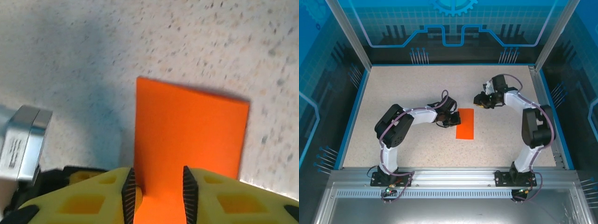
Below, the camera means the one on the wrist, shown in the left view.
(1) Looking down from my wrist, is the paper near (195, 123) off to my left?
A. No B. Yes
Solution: A
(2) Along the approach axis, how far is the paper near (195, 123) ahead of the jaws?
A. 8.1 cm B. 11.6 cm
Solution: A
